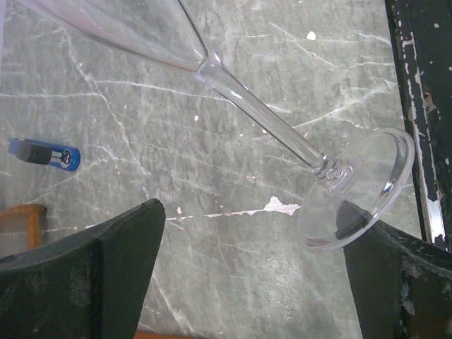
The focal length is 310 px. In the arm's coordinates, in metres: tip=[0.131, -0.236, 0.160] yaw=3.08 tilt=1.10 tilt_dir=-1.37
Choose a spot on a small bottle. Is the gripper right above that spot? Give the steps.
Small bottle: pixel (32, 151)
Where the gripper would land: (329, 212)
Error right in the image ≈ -0.390 m
Error up in the image ≈ 0.079 m
Image right, in the arm's axes = (cos(yaw), sin(yaw)) = (cos(3.08), sin(3.08)) = (-0.998, 0.062)
Image up, in the arm's axes = (-sin(yaw), cos(yaw)) = (-0.062, -0.998)
Move = error right × image right + error up × image up = -0.390 × (-0.998, 0.062) + 0.079 × (-0.062, -0.998) = (0.384, -0.103) m
Target = tip + move = (0.131, -0.236) + (0.384, -0.103) = (0.515, -0.339) m
Distance to move = √(0.384² + (-0.103)²) = 0.398 m
Lined up (within 0.02 m)? 0.398 ≥ 0.02, so no
